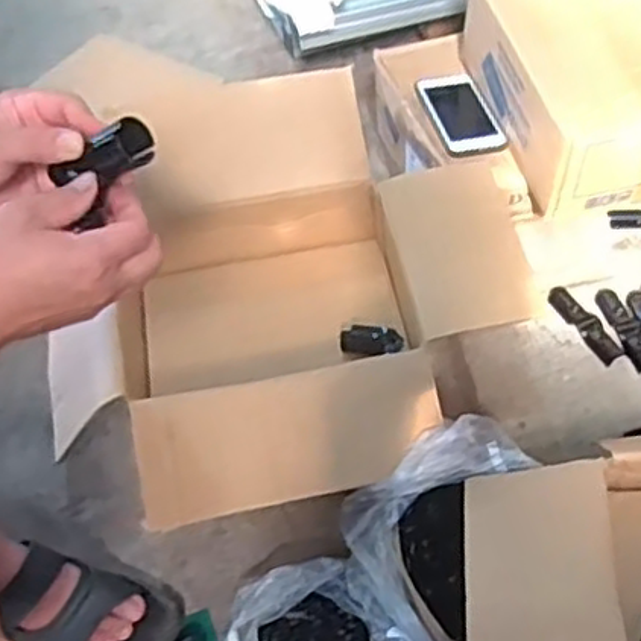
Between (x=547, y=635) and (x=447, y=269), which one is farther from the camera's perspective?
(x=447, y=269)

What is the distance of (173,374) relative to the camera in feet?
3.502

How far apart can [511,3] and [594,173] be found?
25.3 cm

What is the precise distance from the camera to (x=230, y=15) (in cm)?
163.5

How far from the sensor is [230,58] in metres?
1.550

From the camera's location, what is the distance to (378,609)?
0.836m

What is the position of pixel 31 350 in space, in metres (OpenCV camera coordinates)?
(-0.341, 0.041, 1.135)

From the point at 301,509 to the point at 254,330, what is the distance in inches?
9.23

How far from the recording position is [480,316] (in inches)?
38.01

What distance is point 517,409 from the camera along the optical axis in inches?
40.80

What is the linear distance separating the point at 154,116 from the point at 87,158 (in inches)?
20.01

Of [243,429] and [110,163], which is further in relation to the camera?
[243,429]

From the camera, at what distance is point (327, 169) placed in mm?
1144

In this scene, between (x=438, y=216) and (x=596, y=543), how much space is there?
0.422 meters

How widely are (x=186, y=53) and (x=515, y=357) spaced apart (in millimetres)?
806

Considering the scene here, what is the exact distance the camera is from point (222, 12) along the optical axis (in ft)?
5.371

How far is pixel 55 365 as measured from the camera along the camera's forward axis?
1061mm

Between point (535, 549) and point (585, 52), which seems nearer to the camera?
point (535, 549)

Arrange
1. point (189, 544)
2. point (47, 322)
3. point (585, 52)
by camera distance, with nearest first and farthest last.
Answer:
point (47, 322) < point (189, 544) < point (585, 52)

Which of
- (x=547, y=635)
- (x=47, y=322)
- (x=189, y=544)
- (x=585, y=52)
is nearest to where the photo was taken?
(x=47, y=322)

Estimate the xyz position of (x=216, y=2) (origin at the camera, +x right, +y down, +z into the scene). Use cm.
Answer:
(-16.9, -54.0, 166.7)

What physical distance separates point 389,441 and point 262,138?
0.449 m

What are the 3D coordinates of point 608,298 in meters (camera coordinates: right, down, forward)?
(0.368, -0.027, 1.124)
